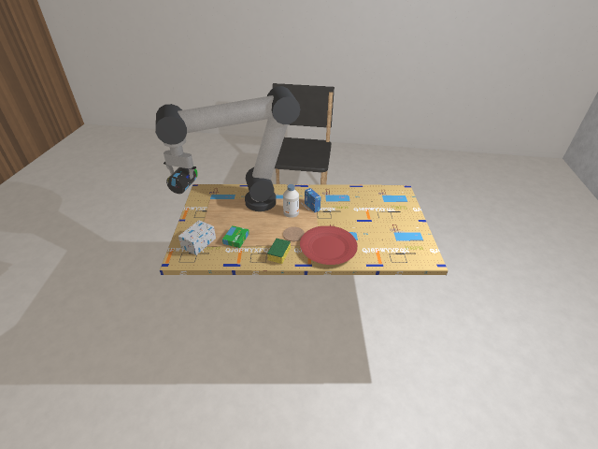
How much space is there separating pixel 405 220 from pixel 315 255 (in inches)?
17.86

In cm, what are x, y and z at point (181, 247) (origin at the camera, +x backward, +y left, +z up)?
(-138.9, 44.4, -8.7)

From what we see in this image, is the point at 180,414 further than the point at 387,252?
Yes

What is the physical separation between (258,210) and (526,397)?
4.961ft

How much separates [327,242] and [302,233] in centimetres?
11.1

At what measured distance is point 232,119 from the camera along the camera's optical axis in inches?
51.82

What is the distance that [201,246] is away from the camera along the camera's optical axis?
137.4cm

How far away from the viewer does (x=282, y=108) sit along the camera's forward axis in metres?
1.325

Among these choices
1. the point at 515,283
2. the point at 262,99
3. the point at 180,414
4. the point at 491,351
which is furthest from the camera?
the point at 515,283

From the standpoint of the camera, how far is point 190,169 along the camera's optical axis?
140.0 centimetres

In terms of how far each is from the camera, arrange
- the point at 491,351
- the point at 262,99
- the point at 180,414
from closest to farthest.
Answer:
1. the point at 262,99
2. the point at 180,414
3. the point at 491,351

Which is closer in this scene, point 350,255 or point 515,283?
point 350,255

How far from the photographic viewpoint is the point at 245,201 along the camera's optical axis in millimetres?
1595

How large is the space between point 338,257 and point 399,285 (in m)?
1.018

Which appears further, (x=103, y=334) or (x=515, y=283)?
(x=515, y=283)

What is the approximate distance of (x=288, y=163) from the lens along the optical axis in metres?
2.438

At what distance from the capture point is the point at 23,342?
1.898 meters

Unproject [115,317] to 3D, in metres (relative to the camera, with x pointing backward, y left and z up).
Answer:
(-2.026, 1.013, -0.513)

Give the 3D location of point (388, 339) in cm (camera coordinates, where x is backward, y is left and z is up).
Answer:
(-194.1, -47.2, -60.5)

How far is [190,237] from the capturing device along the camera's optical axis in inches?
53.18

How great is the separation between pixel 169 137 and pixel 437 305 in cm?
169.2

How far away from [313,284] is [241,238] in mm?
933

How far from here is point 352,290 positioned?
2196 millimetres
